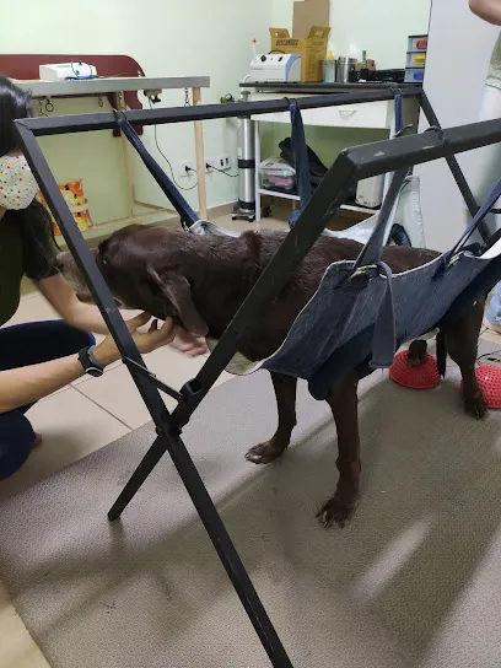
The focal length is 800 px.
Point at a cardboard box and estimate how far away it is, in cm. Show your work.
Location: (305, 49)
Endpoints: (270, 28), (322, 64)
Span in pixels = √((322 - 270)² + (64 - 28)²) = 63 px
Physical span ≈ 31.4 cm
Depth = focal length · physical span / span in pixels = 800 · 31.4 / 63 = 398.7 cm
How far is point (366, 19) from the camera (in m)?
4.00
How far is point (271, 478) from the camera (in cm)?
242.6
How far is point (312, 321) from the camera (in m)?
1.99
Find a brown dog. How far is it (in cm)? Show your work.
Location: (225, 287)
Endpoints: (107, 240), (483, 416)
Span in pixels = √((483 - 107)² + (416 - 240)²) = 415 px
Physical span ≈ 112.2 cm
Depth = focal length · physical span / span in pixels = 800 · 112.2 / 415 = 216.3 cm
